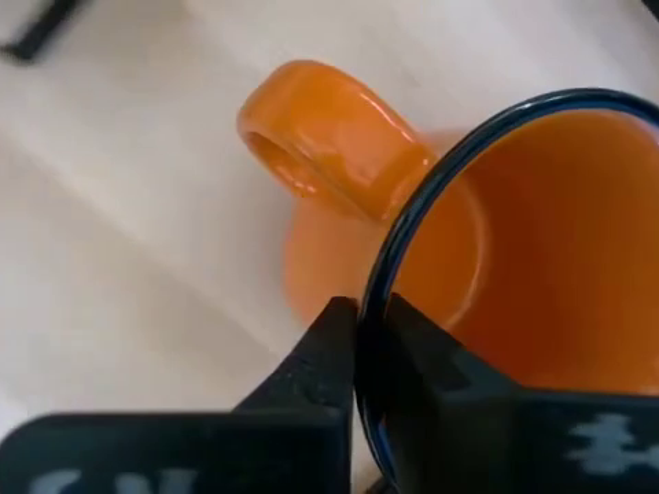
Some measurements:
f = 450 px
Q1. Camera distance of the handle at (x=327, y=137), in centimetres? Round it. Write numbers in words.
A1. eleven centimetres

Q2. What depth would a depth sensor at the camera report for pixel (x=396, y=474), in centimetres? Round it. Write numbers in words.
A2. eight centimetres

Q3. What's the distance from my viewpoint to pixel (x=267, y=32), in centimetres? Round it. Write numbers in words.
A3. twenty centimetres

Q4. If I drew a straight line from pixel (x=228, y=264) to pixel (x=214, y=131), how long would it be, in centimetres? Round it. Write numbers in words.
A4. six centimetres

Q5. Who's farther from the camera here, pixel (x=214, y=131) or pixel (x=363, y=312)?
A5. pixel (x=214, y=131)

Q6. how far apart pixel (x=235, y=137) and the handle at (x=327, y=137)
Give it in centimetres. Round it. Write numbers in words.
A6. ten centimetres

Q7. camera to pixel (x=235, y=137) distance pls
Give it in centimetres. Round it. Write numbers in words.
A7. twenty centimetres

